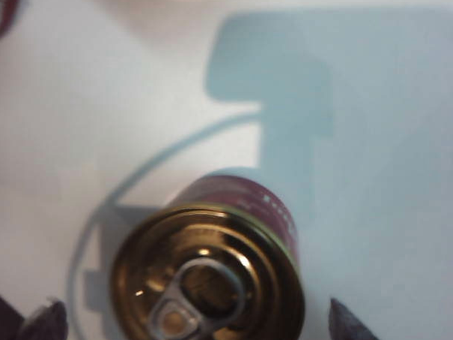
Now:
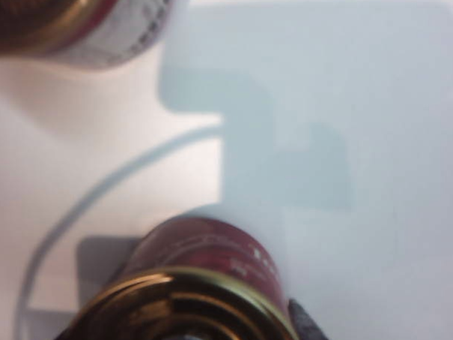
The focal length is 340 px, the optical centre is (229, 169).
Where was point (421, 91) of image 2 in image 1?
out of view
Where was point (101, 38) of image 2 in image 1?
out of view
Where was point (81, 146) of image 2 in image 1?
[167, 61]
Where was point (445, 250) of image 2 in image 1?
out of view
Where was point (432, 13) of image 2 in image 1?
out of view
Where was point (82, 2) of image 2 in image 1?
out of view
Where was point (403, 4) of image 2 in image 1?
out of view
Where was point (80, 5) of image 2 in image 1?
out of view
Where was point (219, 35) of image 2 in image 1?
out of view
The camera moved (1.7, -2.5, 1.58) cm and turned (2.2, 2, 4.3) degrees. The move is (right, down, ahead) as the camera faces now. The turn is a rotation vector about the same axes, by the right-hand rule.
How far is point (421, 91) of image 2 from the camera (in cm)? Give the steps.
Match in image 1: out of view, so can't triangulate
Depth by eye ~ 9.3 cm
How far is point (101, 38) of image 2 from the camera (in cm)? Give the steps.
Match in image 1: out of view, so can't triangulate
Depth by eye ~ 7.2 cm
